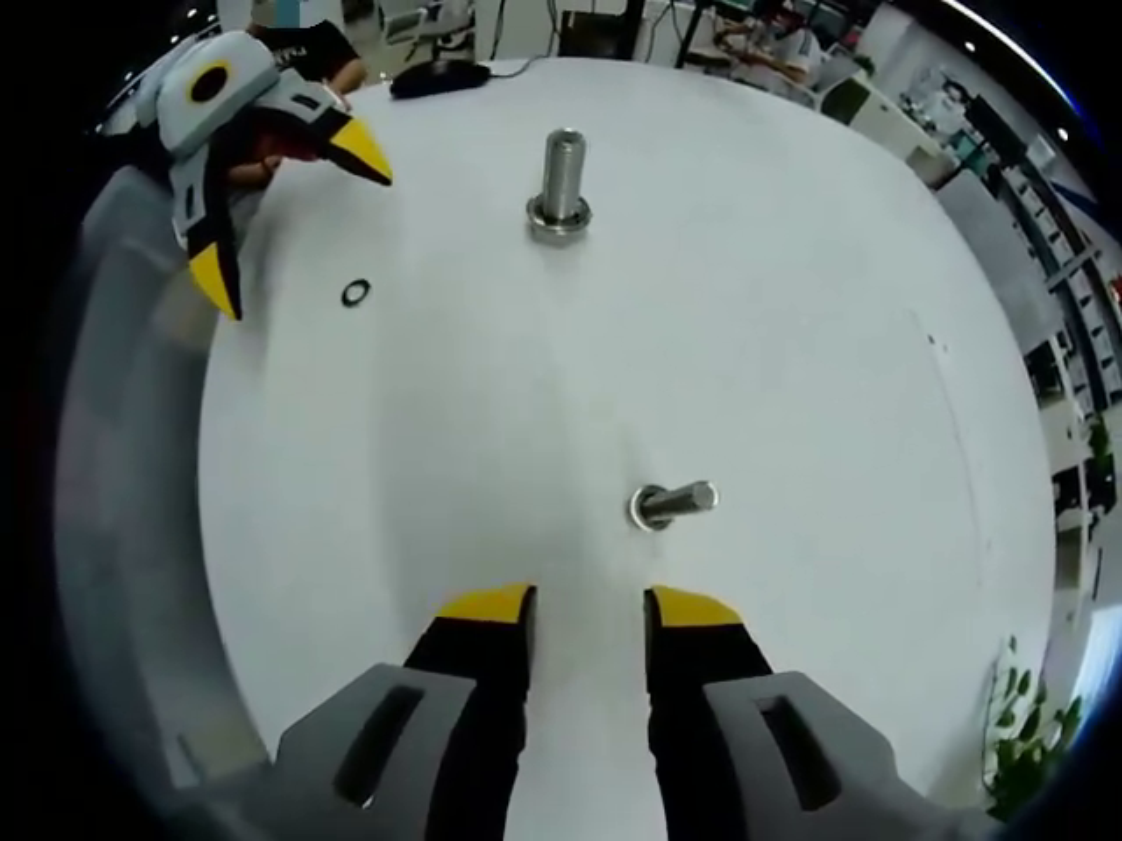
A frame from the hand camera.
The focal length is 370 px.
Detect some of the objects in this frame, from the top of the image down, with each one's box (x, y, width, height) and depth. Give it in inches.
- silver metal bolt: [526, 128, 67, 116]; 6.9 in
- small black ring: [342, 279, 28, 29]; 6.8 in
- silver metal bolt: [628, 482, 91, 49]; 5.4 in

